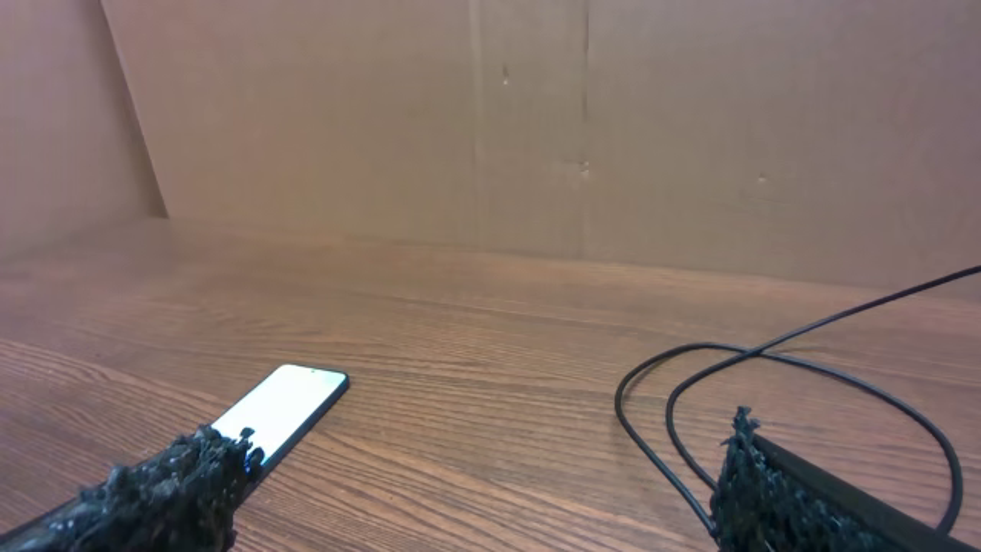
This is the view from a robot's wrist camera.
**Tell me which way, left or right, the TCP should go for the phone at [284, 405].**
left

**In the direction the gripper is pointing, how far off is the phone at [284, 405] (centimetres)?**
~24.9 cm

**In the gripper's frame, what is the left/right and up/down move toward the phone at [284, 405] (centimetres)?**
left: 16.6 cm and down: 19.4 cm

